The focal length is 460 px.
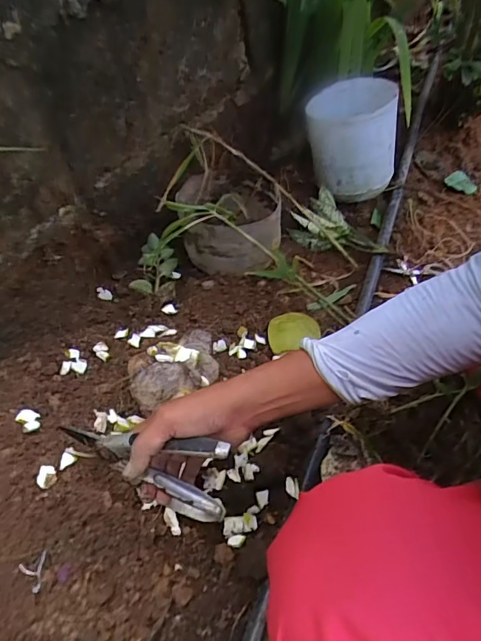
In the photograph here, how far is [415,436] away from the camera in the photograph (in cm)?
62.7

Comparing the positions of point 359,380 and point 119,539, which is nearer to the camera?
point 359,380

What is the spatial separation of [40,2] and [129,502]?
1.749ft

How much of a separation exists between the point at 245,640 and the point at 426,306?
0.392 metres

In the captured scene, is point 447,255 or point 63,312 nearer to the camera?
point 63,312

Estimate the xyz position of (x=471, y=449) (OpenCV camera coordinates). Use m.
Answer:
(0.318, 0.178, 0.634)

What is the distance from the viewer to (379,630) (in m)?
0.181

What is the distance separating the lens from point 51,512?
0.482 m

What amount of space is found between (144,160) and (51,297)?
0.847 ft

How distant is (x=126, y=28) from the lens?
0.571m

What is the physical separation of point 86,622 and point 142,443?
0.213 meters

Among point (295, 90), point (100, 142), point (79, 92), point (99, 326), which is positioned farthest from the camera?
point (295, 90)

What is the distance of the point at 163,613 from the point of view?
0.479 m

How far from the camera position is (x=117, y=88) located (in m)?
0.608

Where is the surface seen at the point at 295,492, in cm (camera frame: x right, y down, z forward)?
(6.8, 21.0, 56.2)

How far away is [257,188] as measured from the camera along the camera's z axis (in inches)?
31.17

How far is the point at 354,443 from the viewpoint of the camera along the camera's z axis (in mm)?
611

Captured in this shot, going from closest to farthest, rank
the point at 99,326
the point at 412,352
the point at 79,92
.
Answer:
the point at 412,352
the point at 79,92
the point at 99,326

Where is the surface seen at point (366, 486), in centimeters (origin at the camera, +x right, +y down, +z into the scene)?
(6.3, 8.3, 23.0)

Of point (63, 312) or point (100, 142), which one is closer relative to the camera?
point (100, 142)

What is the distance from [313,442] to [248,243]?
0.312 m

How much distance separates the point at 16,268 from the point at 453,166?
3.057 ft

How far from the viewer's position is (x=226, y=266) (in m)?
0.748
